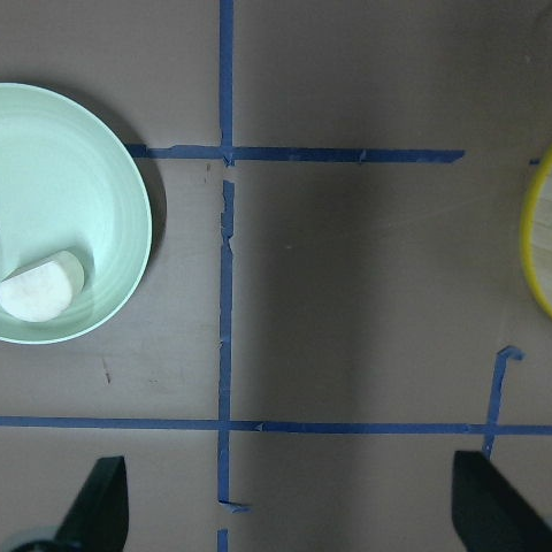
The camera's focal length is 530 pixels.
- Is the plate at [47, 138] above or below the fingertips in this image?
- Above.
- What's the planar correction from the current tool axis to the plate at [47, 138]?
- 16.5 cm to the left and 13.5 cm up.
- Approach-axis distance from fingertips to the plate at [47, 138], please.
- 26.4 cm.
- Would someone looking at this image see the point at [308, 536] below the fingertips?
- Yes.
